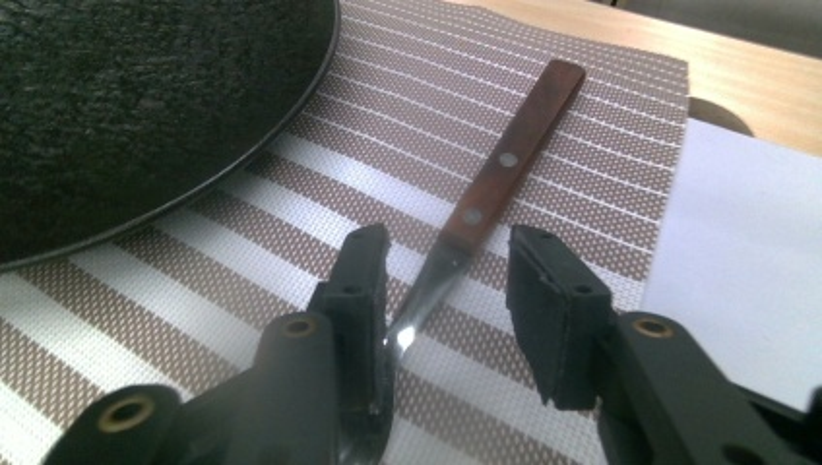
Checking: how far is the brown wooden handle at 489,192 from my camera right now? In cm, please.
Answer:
Roughly 14 cm.
